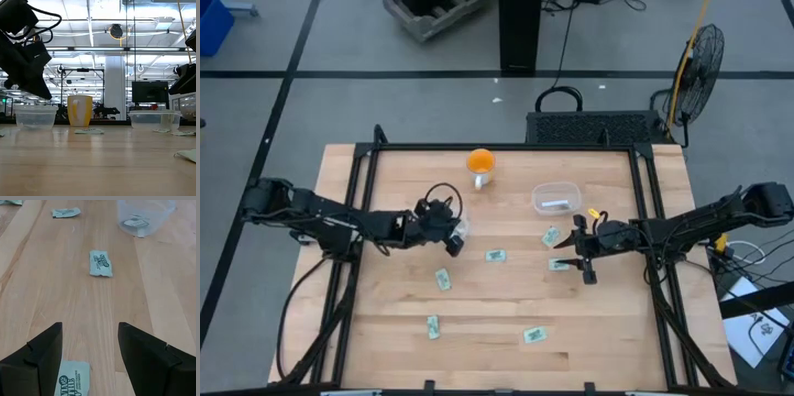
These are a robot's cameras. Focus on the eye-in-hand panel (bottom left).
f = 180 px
The forward offset of the sachet at (73, 384) from the gripper's fingertips along the gripper's pointing direction is 3.3 centimetres.
Measured sideways from the fingers, the position of the sachet at (73, 384) is 1.0 centimetres to the left.
Looking through the wrist camera, the vertical separation between the gripper's forward line and the sachet at (73, 384) is 7.9 centimetres down.
